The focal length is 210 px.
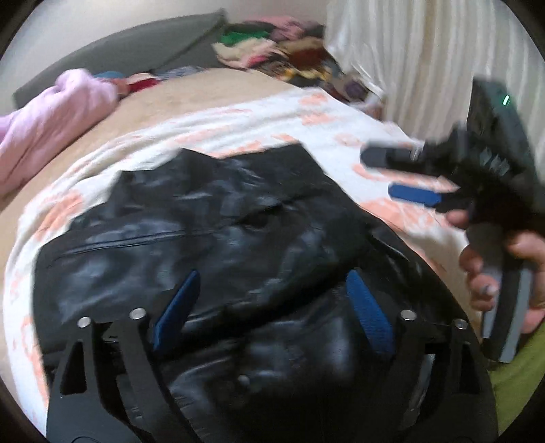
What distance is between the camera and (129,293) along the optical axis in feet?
0.478

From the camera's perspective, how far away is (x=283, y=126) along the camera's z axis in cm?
44.1

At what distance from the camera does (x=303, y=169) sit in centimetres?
28.5

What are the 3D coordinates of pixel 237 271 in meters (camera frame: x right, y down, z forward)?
(-0.029, 0.046, 0.170)

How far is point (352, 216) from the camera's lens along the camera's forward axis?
0.202 m

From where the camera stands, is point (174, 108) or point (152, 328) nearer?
point (152, 328)

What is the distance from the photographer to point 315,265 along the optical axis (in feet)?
0.570

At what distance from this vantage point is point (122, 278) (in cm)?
15.3

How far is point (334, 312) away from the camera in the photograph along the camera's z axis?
16.5 cm

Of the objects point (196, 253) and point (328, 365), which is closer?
point (328, 365)

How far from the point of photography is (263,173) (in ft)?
0.890

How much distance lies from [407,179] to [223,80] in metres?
1.037

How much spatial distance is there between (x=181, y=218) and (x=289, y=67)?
5.372 feet

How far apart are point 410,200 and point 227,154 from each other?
299 mm

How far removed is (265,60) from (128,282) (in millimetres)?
1652

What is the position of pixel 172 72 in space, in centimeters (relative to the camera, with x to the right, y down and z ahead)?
(-82.1, -118.7, 126.9)

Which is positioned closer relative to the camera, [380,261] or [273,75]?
[380,261]

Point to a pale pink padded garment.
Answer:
(50, 116)
